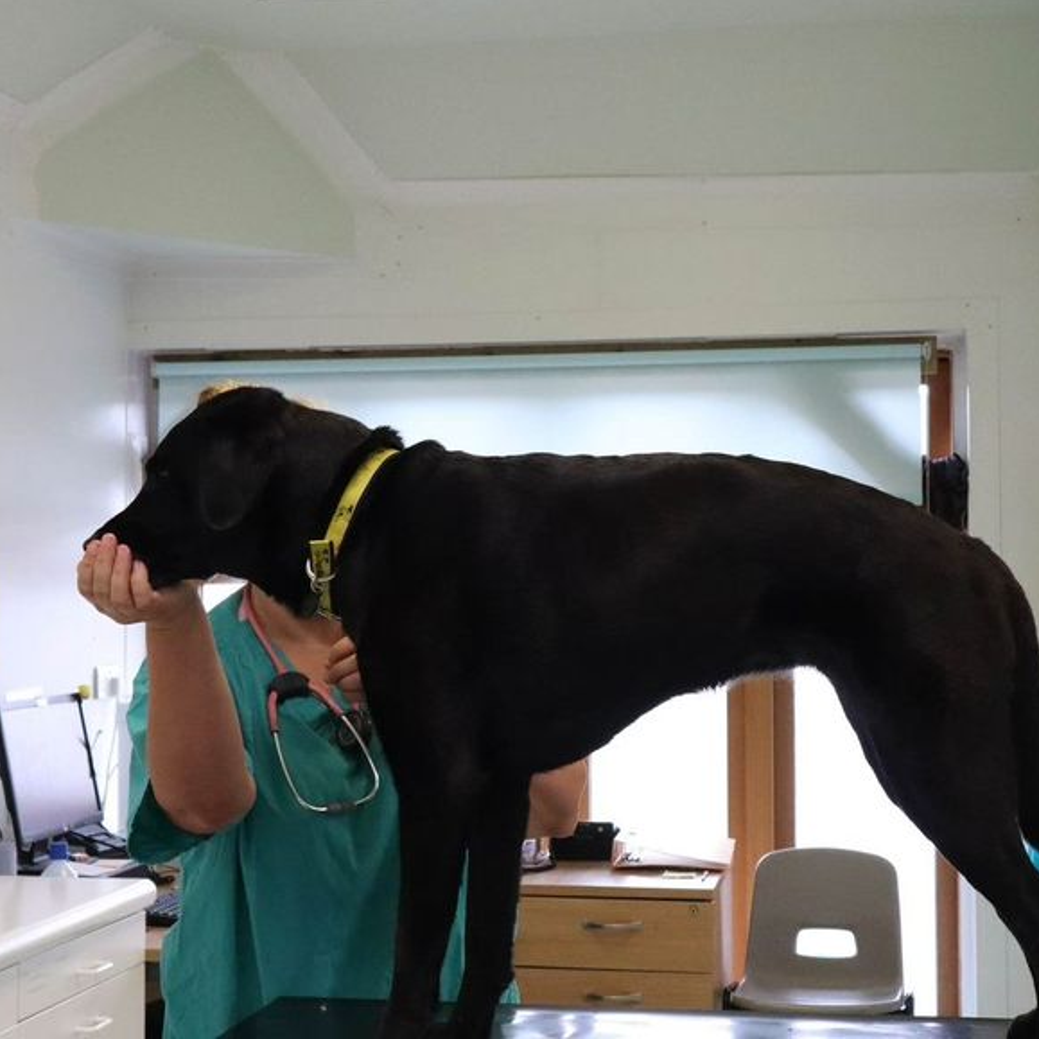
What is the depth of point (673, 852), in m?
3.647
